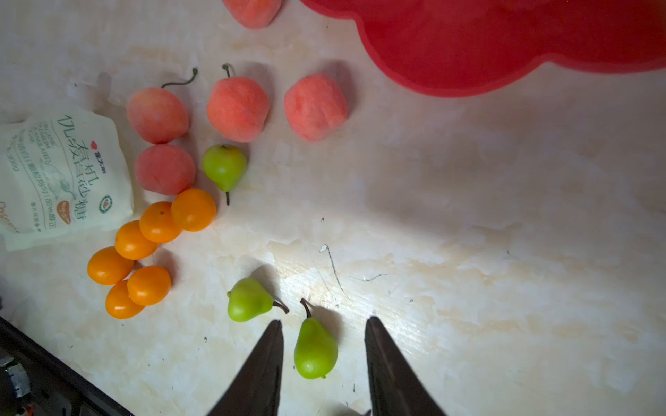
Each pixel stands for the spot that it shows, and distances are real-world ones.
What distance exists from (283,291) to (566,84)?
0.23m

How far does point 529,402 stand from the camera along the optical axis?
149 millimetres

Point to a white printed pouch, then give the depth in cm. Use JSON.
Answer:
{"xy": [61, 172], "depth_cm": 25.3}

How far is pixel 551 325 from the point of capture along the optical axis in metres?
0.14

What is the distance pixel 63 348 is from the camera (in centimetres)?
27.6

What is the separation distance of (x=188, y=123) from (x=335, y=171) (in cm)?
14.2

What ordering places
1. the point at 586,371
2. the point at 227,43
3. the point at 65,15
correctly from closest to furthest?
the point at 586,371 → the point at 227,43 → the point at 65,15

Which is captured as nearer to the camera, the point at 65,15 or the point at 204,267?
the point at 204,267

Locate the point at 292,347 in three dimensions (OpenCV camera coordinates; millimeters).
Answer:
(-26, 117, 194)

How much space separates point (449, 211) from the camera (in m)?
0.16

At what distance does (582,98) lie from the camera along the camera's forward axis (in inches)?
5.31

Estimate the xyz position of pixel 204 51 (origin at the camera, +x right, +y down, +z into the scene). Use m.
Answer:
(-0.104, -0.119, 0.204)

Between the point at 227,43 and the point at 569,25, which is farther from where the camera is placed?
the point at 227,43

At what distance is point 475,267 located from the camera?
0.15 m

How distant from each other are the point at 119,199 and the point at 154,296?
95 millimetres

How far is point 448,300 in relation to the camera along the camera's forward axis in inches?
6.28

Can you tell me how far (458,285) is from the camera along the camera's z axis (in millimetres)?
157

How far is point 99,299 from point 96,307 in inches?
0.41
